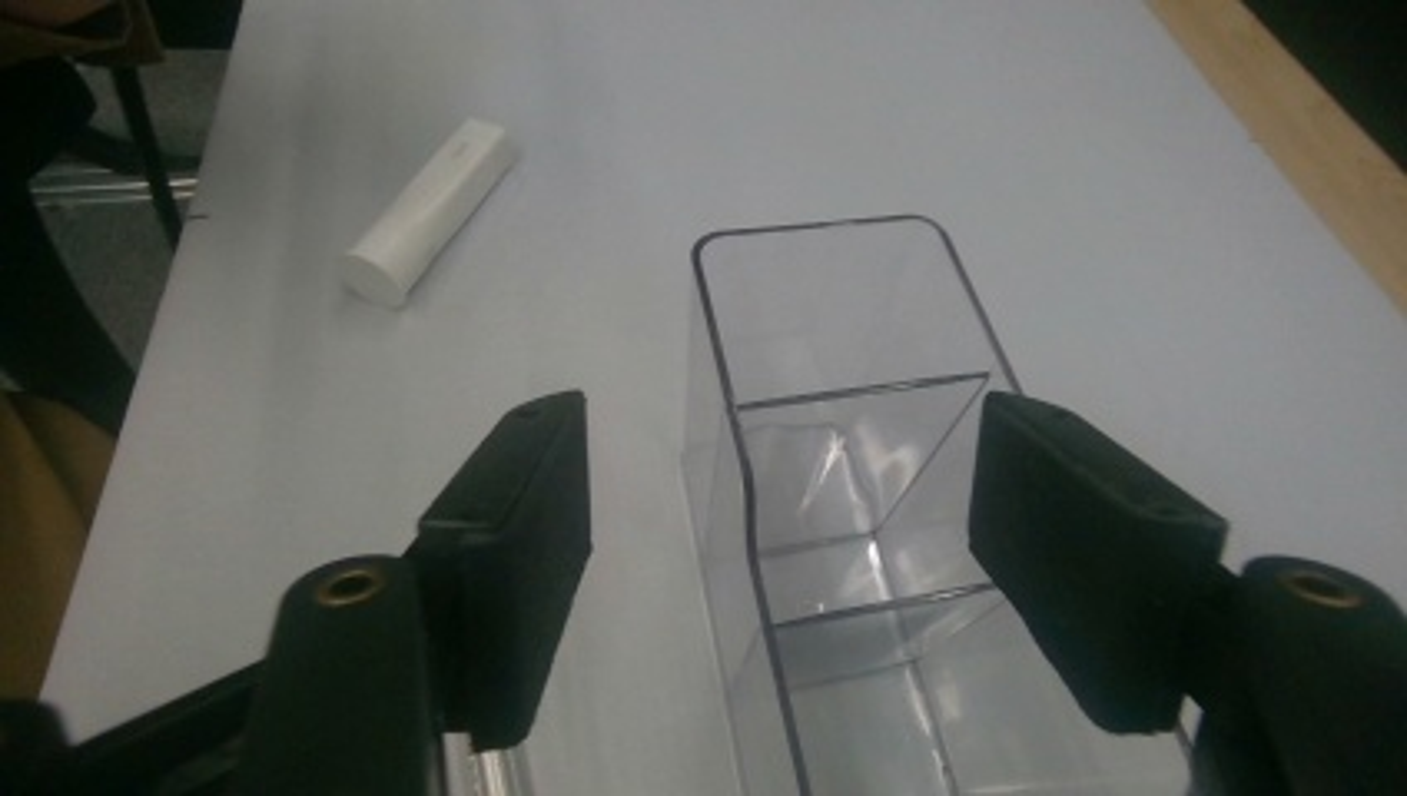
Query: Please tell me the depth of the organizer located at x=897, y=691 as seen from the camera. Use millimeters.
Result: approx. 215 millimeters
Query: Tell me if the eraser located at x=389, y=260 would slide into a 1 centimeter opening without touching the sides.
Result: no
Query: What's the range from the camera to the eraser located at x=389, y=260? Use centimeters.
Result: approx. 26 centimeters
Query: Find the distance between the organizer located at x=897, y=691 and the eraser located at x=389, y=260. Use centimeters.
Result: approx. 22 centimeters
